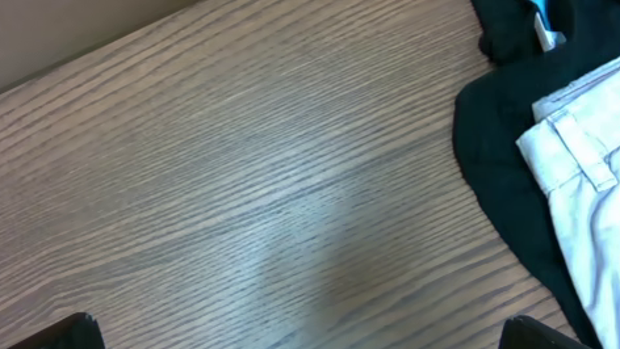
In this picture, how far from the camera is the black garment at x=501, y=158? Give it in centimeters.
29.1 cm.
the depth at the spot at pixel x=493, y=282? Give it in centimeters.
29.0 cm.
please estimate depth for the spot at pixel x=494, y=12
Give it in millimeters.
309 mm.
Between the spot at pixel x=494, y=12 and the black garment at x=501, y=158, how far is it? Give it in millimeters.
107 mm.
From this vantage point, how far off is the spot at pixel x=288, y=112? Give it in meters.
0.313 m.
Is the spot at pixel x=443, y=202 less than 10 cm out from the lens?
No.
